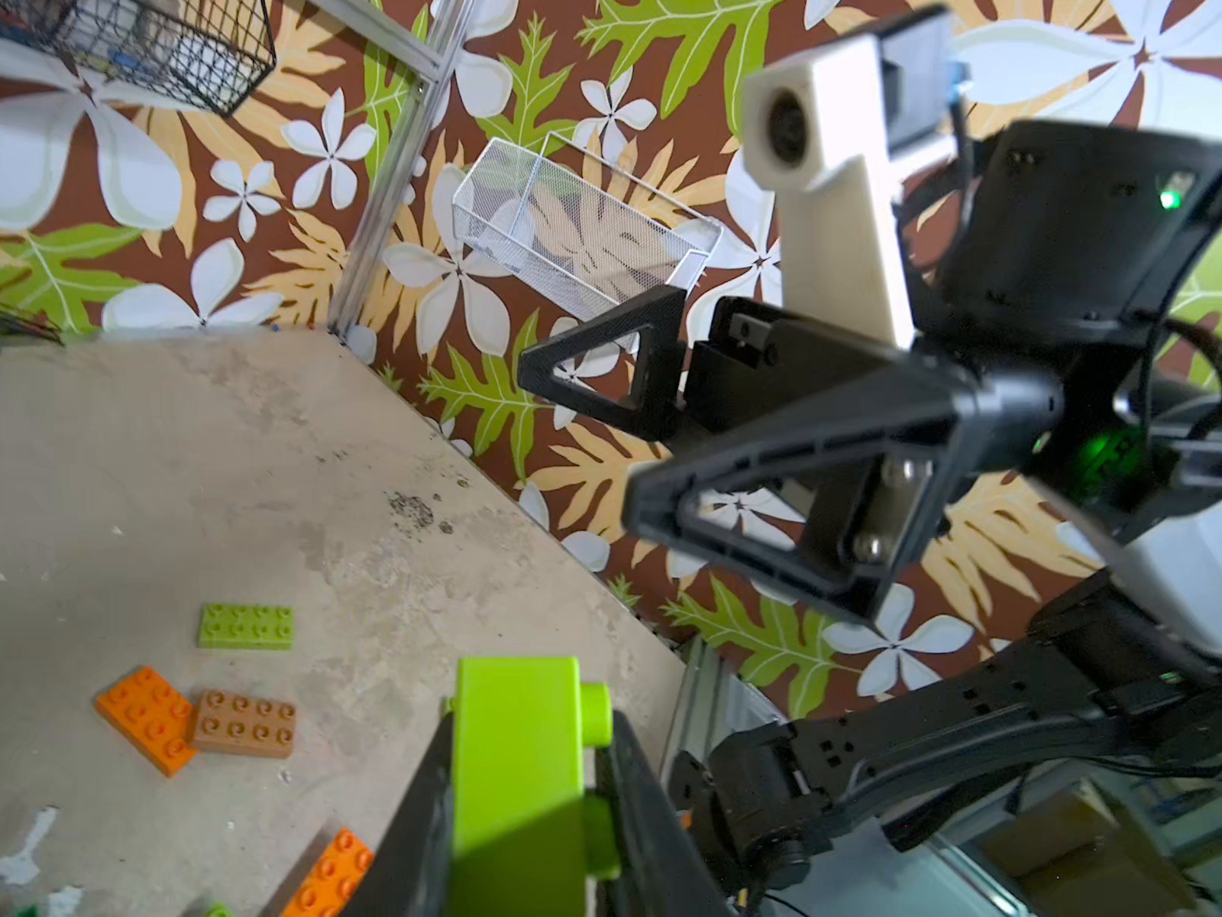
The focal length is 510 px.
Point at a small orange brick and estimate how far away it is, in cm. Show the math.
Position in the image: (142, 704)
Edge pixels: (118, 683), (193, 754)
Apparent size = √((193 - 118)² + (754 - 683)²) = 103 px
Physical size ≈ 6.3 cm
Distance from the camera = focal length × physical size / apparent size = 510 × 6.3 / 103 = 31.2 cm
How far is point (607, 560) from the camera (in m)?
0.769
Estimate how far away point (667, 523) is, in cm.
13.0
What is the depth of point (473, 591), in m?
0.564
